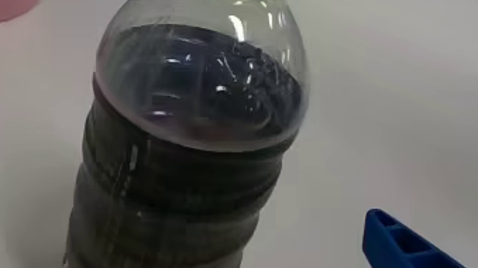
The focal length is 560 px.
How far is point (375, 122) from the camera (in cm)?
39.7
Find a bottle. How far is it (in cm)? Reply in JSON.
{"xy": [188, 150], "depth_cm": 15.4}
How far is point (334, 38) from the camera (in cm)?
50.0
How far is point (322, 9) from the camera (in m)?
0.548
